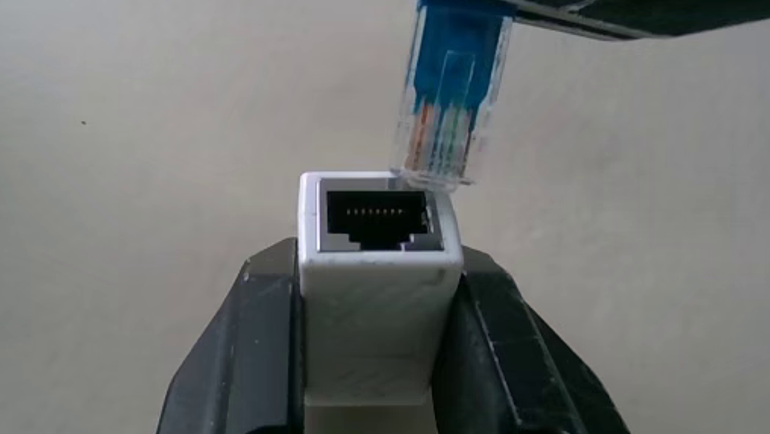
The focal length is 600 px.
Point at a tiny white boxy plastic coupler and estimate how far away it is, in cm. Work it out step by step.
Position in the image: (376, 286)
Edge pixels: (300, 289), (456, 289)
Apparent span = 456 − 300 = 156 px
Physical span ≈ 2.0 cm
Distance from the camera = focal length × physical span ÷ apparent span = 600 × 2.0 ÷ 156 = 7.7 cm
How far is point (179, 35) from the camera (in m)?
0.155
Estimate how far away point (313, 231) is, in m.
0.078
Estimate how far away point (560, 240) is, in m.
0.122
